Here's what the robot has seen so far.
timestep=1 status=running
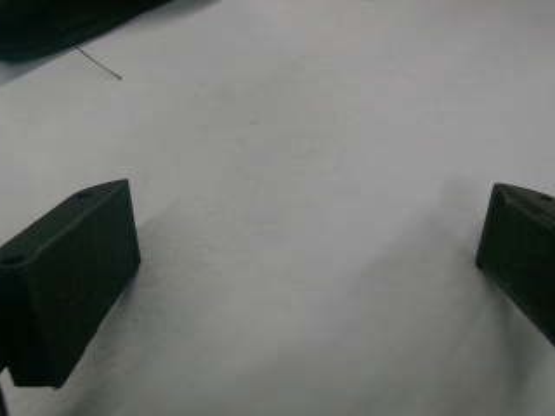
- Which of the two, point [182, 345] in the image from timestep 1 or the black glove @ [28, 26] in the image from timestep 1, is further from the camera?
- The black glove @ [28, 26] in the image from timestep 1
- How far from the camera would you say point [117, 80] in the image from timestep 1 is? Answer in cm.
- 12.4 cm
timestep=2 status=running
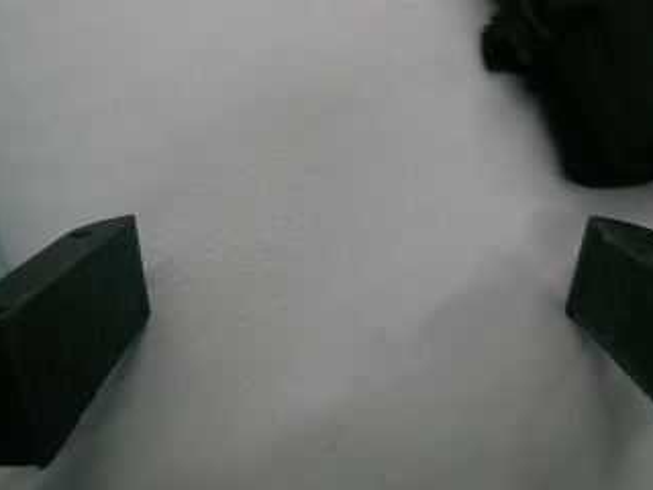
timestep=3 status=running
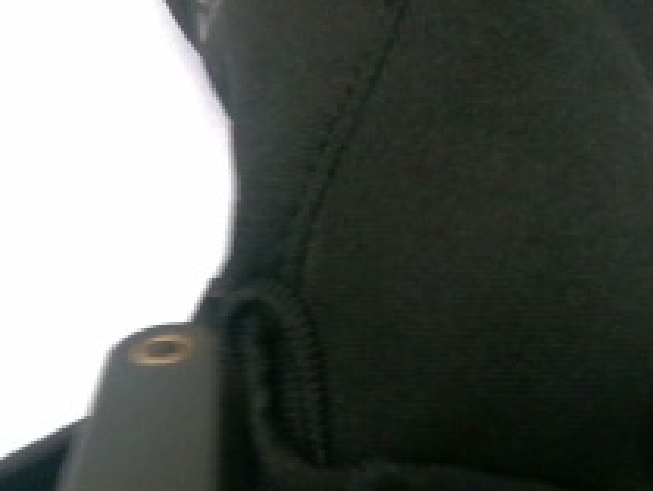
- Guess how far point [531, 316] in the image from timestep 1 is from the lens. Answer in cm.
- 7.3 cm
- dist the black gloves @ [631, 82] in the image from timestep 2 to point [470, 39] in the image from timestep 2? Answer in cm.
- 5.6 cm
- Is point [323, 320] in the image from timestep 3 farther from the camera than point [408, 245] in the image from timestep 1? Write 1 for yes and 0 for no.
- 0
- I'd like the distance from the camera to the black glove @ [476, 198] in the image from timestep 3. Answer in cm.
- 7.8 cm
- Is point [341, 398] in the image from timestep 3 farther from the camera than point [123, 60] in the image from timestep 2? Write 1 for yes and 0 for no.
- 0
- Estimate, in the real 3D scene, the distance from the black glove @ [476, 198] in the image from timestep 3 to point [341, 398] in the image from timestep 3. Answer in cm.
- 2.7 cm
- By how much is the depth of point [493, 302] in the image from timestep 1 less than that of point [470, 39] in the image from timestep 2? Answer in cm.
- 3.5 cm
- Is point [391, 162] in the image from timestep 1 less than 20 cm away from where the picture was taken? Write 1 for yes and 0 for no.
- 1
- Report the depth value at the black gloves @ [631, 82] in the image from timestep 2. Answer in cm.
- 8.6 cm
